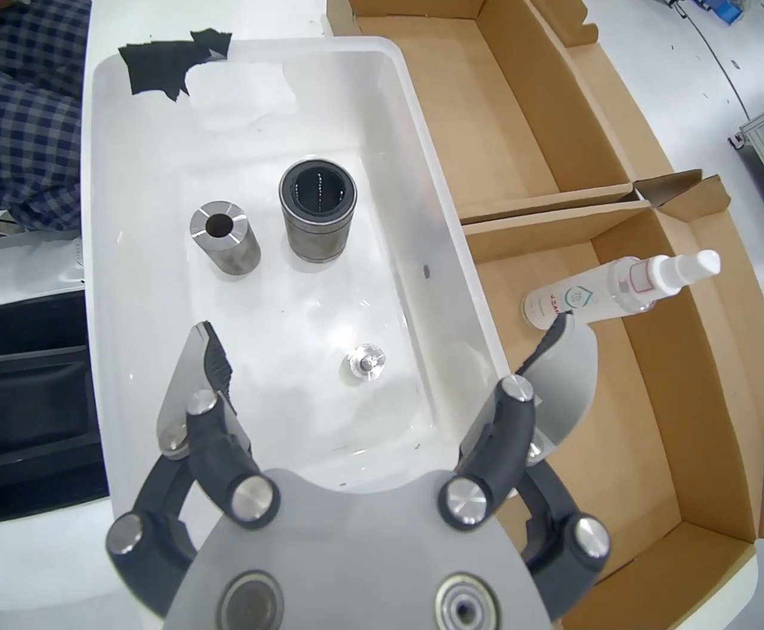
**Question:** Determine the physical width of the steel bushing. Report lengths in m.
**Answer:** 0.036

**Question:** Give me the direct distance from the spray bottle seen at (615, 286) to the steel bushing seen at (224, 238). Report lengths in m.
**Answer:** 0.262

